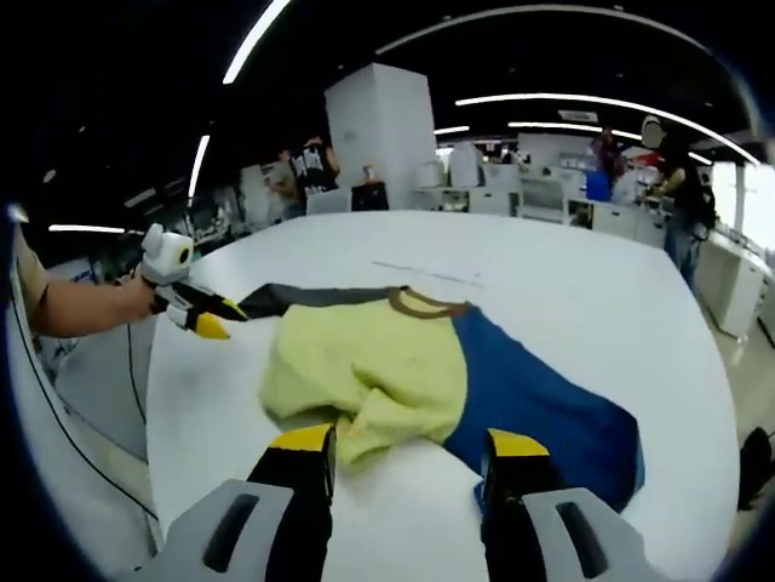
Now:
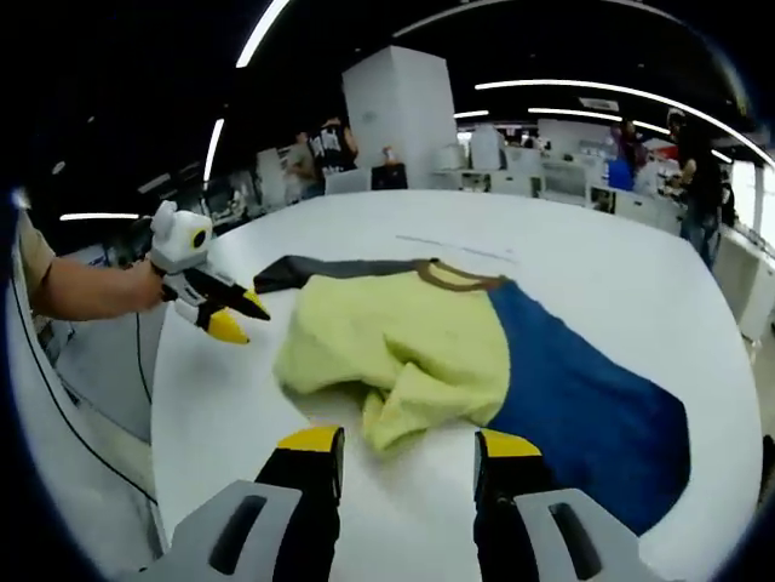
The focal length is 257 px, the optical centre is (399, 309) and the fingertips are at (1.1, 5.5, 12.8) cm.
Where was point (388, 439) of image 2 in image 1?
[354, 454]
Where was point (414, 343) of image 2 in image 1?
[380, 371]
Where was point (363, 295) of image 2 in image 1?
[338, 323]
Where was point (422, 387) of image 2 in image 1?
[385, 410]
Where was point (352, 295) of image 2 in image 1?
[328, 323]
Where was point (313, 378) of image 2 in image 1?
[291, 404]
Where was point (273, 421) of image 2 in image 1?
[258, 439]
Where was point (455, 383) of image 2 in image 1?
[415, 406]
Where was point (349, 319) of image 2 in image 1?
[323, 347]
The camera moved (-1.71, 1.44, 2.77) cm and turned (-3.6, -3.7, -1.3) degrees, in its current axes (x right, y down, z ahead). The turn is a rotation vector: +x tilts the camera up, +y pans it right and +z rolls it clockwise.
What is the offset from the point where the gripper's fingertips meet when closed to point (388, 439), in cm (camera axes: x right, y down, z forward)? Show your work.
In image 1: (354, 454)
Lens distortion: too large to triangulate
Depth ~ 14.4 cm
Right of the camera ~ -0.7 cm
Down from the camera ~ 7.9 cm
From the fingertips = (right, down, depth) - fingertips = (-0.7, 7.9, 14.4) - (1.1, 5.5, 12.8) = (-1.8, 2.4, 1.6) cm
Would closing now pinch that exact spot? no
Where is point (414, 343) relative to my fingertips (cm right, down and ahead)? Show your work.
In image 1: (380, 371)
Lens distortion: too large to triangulate
Depth ~ 21.5 cm
Right of the camera = (x - centre x) * depth / focal length = (414 - 399) * 21.5 / 257 = 1.3 cm
Down from the camera = (y - centre y) * depth / focal length = (343 - 309) * 21.5 / 257 = 2.8 cm
From the fingertips = (right, down, depth) - fingertips = (1.3, 2.8, 21.5) - (1.1, 5.5, 12.8) = (0.2, -2.7, 8.7) cm
Would closing now pinch that exact spot? no
